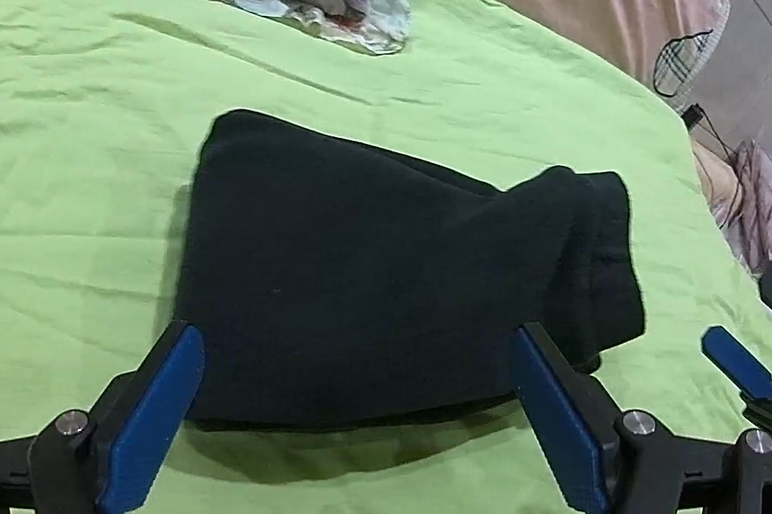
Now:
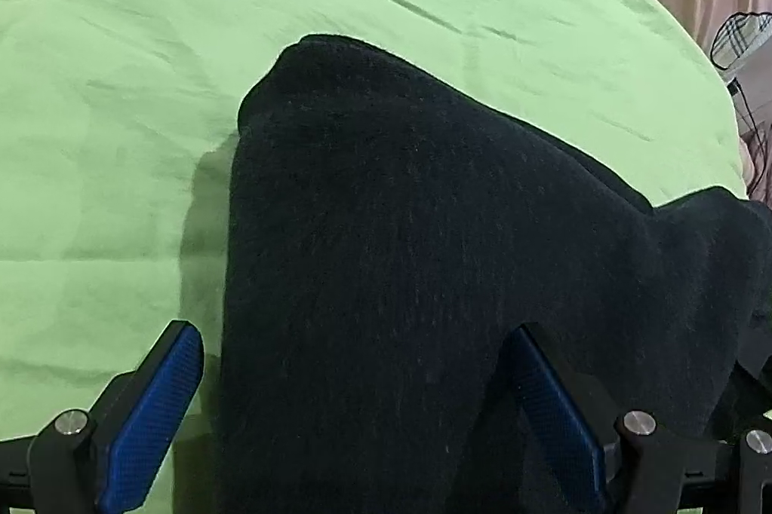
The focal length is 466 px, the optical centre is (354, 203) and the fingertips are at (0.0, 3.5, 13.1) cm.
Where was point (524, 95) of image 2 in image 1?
[419, 143]
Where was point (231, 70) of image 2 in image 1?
[197, 139]
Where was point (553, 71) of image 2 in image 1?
[449, 122]
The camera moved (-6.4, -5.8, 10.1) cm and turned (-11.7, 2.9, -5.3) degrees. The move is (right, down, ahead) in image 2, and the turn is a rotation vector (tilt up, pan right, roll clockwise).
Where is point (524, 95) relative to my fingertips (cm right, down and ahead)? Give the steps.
In image 1: (419, 143)
Lens distortion: too large to triangulate
Depth ≈ 27.9 cm
Right of the camera ≈ 10.9 cm
Down from the camera ≈ -7.0 cm
Offset = (right, down, depth) − fingertips = (10.9, -7.0, 27.9) − (0.0, 3.5, 13.1) = (10.9, -10.5, 14.8) cm
Between the fingers? no
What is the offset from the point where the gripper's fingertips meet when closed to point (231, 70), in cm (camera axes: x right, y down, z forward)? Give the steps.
In image 1: (197, 139)
Lens distortion: too large to triangulate
Depth ≈ 17.2 cm
Right of the camera ≈ -4.8 cm
Down from the camera ≈ -5.2 cm
Offset = (right, down, depth) − fingertips = (-4.8, -5.2, 17.2) − (0.0, 3.5, 13.1) = (-4.8, -8.7, 4.1) cm
Between the fingers? no
